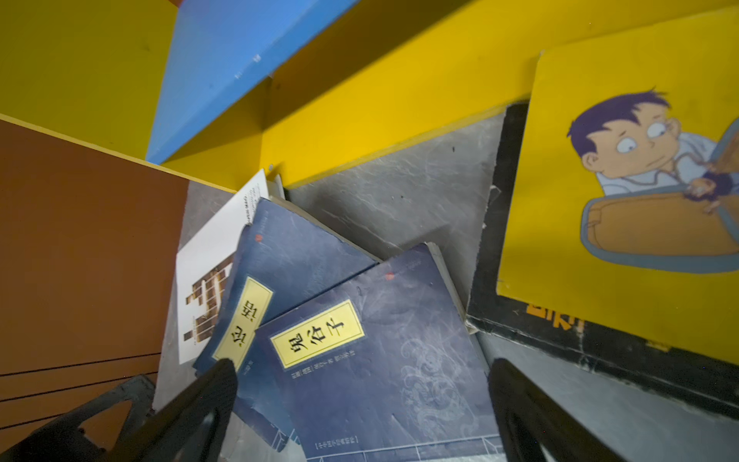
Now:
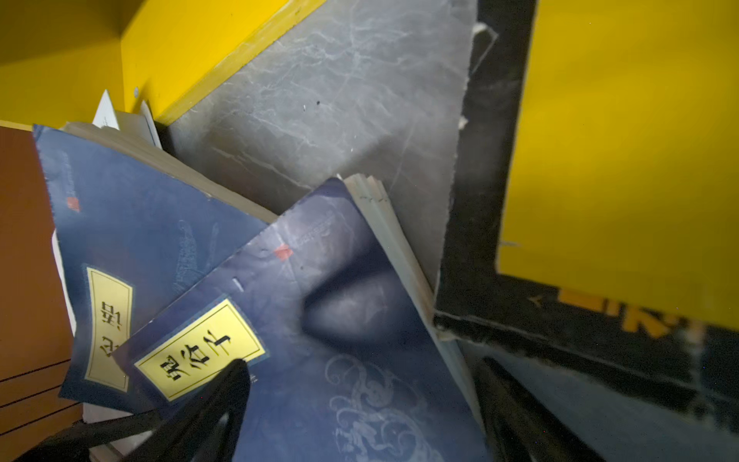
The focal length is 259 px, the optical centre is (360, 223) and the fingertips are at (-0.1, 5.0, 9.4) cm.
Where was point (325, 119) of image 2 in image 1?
[405, 206]
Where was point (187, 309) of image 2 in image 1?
[323, 302]
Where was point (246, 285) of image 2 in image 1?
[362, 292]
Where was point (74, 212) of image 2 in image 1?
[257, 243]
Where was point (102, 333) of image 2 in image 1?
[237, 323]
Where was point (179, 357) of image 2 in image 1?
[305, 335]
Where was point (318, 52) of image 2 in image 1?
[404, 170]
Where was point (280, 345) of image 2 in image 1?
[375, 331]
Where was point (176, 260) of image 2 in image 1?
[309, 276]
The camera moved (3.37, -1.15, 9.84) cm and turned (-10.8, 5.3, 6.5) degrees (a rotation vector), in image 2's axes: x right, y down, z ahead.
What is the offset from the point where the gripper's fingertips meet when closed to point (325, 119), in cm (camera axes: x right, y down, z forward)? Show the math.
In image 1: (405, 206)
Lens distortion: small
Without the rotation = (405, 206) rotated by (10.8, -5.3, -6.5) degrees = (377, 153)
Disparity in x = 377 - 325 = 52 px
Pixels from centre = 377 - 360 = 17 px
Depth = (focal length * move right - pixels from centre * move ahead) / disparity = (259 * 3.37 - 17 * 9.84) / 52 = (872.83 - 167.28) / 52 = 705.55 / 52 = 13.6 cm
Right of the camera: about -1.9 cm
Down from the camera: about -5.1 cm
From the fingertips = (right, down, depth) - fingertips = (-1.9, -5.1, 13.6) - (-0.1, 5.0, 9.4) = (-1.8, -10.1, 4.2) cm
If I closed now, would that point be between the fingertips? no
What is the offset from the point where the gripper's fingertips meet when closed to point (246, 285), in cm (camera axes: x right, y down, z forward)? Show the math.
In image 1: (362, 292)
Lens distortion: small
Without the rotation = (362, 292) rotated by (10.8, -5.3, -6.5) degrees = (343, 243)
Disparity in x = 343 - 246 = 97 px
Pixels from centre = 343 - 360 = -17 px
Depth = (focal length * move right - pixels from centre * move ahead) / disparity = (259 * 3.37 - (-17) * 9.84) / 97 = (872.83 - (-167.28)) / 97 = 1040.11 / 97 = 10.7 cm
Right of the camera: about -4.7 cm
Down from the camera: about 2.4 cm
From the fingertips = (right, down, depth) - fingertips = (-4.7, 2.4, 10.7) - (-0.1, 5.0, 9.4) = (-4.6, -2.6, 1.3) cm
If I closed now, would that point be between the fingertips? no
